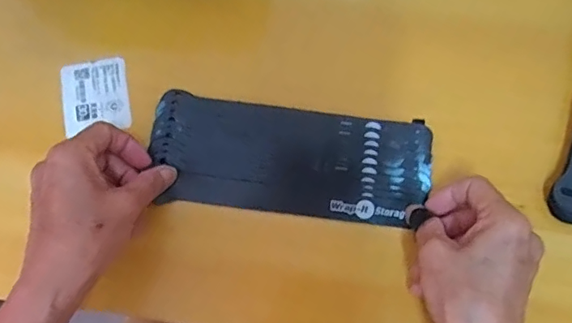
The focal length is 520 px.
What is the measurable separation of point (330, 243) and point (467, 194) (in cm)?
9.9

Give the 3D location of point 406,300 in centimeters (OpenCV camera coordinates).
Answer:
(8.3, 9.6, 35.8)

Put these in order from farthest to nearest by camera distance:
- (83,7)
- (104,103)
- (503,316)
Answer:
(83,7) > (104,103) > (503,316)

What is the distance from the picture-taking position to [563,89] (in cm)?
39.5

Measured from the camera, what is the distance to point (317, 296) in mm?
363

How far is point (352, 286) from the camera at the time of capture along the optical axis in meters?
0.365

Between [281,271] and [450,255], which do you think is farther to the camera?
[281,271]

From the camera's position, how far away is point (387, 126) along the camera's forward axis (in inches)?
15.12

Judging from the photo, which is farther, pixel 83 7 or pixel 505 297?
pixel 83 7

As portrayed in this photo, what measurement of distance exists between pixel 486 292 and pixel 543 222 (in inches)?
4.82

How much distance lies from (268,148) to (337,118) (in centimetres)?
5.5

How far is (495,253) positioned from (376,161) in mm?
111

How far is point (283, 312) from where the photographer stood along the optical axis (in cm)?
36.0

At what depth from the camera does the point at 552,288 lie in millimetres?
361

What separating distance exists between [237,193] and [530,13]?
0.280 metres

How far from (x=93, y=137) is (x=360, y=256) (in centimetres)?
19.8

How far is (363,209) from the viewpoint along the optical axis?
36.4 centimetres

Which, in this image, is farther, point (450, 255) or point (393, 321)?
point (393, 321)

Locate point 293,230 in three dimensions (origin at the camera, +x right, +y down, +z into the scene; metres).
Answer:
(0.005, 0.049, 0.368)

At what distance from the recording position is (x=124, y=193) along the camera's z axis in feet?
1.066

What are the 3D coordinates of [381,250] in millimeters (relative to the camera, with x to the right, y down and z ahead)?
(67, 63, 366)

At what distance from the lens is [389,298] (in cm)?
36.0

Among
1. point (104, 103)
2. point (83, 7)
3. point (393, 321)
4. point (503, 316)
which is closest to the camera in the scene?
point (503, 316)
